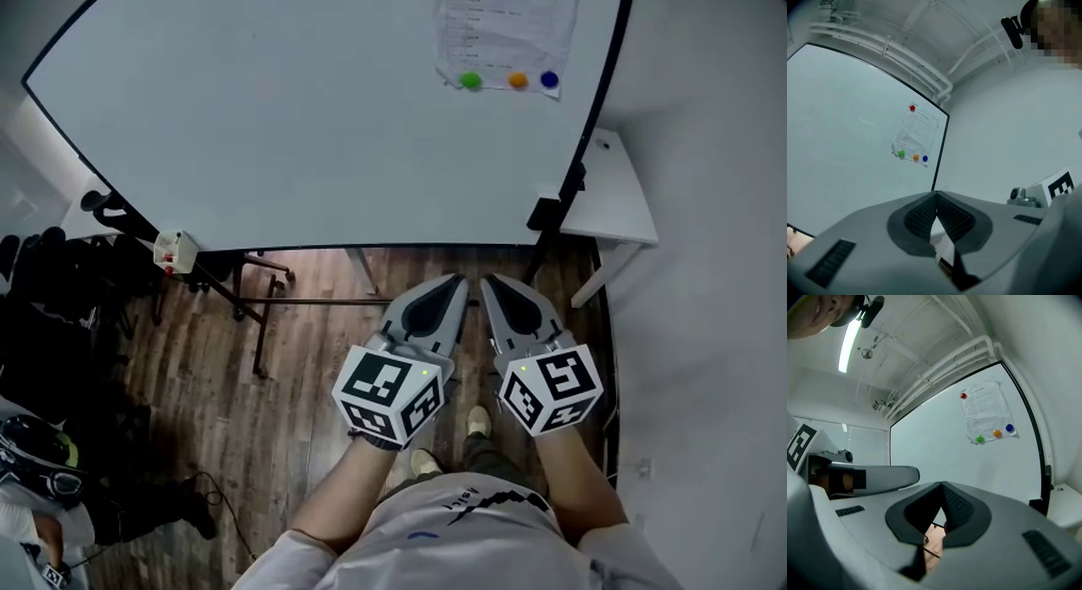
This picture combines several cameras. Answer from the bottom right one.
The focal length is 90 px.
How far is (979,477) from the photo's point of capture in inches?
13.25

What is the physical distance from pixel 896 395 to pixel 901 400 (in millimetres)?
418

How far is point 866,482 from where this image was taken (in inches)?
2.89

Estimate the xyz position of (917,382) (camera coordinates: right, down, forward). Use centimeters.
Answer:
(-36.0, -121.0, 156.1)

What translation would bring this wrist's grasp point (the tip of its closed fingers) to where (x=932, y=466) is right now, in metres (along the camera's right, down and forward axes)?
(-0.017, 0.097, 0.411)

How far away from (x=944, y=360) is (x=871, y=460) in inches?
116.96

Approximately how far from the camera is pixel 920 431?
614 mm

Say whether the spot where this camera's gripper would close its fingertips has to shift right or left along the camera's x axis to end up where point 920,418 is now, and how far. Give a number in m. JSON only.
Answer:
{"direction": "left", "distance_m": 0.101}

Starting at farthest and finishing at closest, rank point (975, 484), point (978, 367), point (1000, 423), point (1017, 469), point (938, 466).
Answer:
point (978, 367) → point (938, 466) → point (975, 484) → point (1000, 423) → point (1017, 469)

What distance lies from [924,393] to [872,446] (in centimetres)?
214.4

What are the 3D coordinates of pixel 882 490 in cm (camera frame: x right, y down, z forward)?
(-5.7, 5.2, 8.2)

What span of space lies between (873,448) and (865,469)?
2.91 meters

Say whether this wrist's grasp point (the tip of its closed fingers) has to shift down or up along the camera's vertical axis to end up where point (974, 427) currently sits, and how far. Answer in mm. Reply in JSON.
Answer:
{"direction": "up", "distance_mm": 121}

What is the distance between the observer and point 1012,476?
25.2 centimetres

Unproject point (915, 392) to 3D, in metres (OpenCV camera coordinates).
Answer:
(-0.456, -1.158, 1.829)

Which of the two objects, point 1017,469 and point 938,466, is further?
point 938,466

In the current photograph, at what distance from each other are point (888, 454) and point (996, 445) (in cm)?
295.6

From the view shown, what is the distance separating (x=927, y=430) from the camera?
57.1 centimetres

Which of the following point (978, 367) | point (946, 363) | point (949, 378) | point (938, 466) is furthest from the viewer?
point (949, 378)

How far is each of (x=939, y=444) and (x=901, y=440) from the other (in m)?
0.45

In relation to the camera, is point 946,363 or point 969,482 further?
point 946,363

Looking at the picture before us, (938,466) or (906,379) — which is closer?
(938,466)

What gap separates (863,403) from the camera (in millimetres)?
2317

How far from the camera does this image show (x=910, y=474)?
108mm

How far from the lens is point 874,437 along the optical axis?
8.063 ft

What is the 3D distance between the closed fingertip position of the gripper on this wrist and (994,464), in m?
0.31

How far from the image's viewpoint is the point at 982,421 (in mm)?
348
